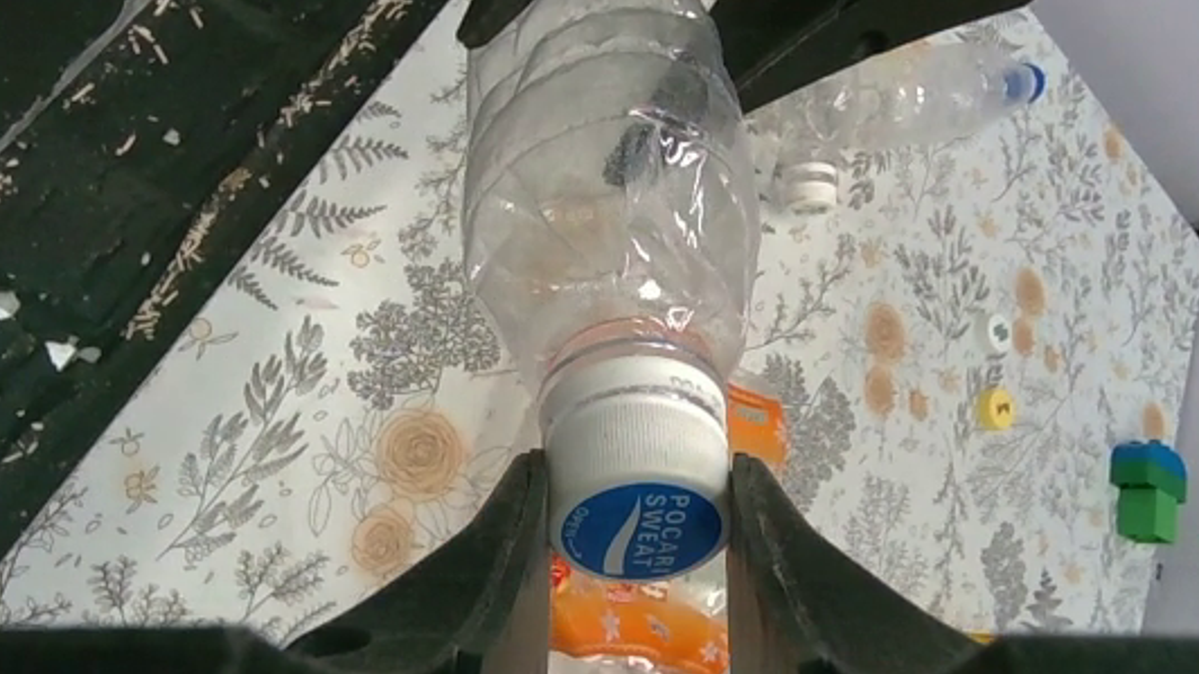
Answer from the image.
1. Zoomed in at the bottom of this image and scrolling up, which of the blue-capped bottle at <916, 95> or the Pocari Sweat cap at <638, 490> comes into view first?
The Pocari Sweat cap
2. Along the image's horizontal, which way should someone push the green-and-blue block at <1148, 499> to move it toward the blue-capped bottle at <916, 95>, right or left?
Left
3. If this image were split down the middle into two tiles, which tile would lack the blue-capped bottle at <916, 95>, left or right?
Left
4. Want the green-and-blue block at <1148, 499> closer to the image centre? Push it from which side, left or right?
Right
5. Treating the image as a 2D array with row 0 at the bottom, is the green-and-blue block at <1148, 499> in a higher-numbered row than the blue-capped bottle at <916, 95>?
No
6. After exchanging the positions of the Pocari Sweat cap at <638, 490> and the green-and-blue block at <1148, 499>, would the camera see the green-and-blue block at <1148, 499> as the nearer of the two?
Yes
